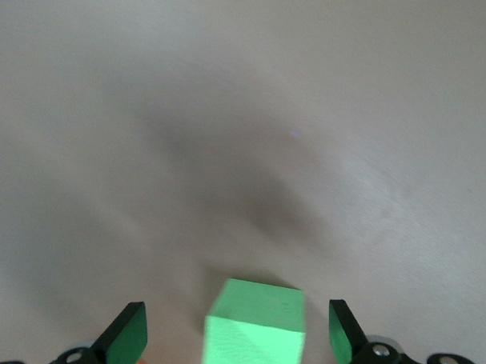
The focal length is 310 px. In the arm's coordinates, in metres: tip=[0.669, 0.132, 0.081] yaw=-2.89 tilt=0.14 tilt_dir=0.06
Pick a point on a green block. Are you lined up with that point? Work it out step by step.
Green block: pixel (255, 327)
Spot straight below the gripper: (258, 258)
Offset right in the image ≈ 0.005 m
Offset up in the image ≈ -0.028 m
Image right, in the arm's axes = (cos(yaw), sin(yaw)) = (cos(-2.89), sin(-2.89)) = (-0.969, -0.249)
Image up, in the arm's axes = (-sin(yaw), cos(yaw)) = (0.249, -0.969)
Move = offset right × image right + offset up × image up = 0.005 × (-0.969, -0.249) + (-0.028) × (0.249, -0.969) = (-0.012, 0.026) m
New position = tip + move = (0.669, 0.132) + (-0.012, 0.026) = (0.657, 0.158) m
Distance to move = √((-0.012)² + 0.026²) = 0.029 m
Lined up (within 0.02 m)? 0.029 ≥ 0.02, so no
